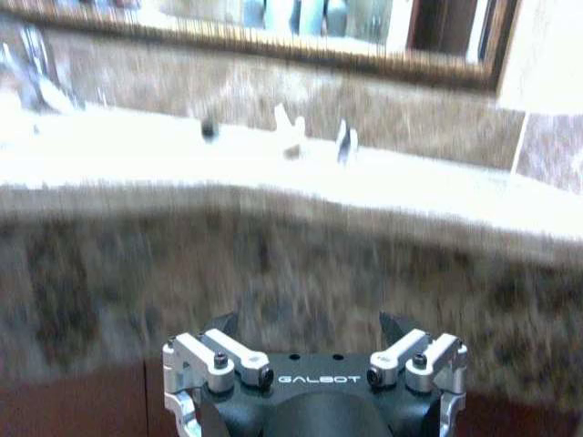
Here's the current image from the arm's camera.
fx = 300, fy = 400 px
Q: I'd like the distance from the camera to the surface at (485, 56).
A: The camera is 0.652 metres from the surface at (485, 56).
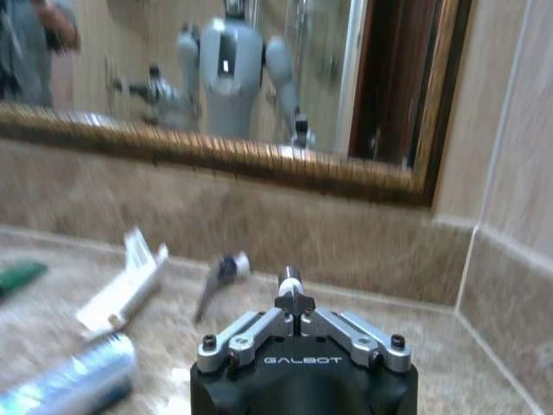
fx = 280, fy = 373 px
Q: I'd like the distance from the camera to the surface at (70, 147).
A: The camera is 0.500 metres from the surface at (70, 147).
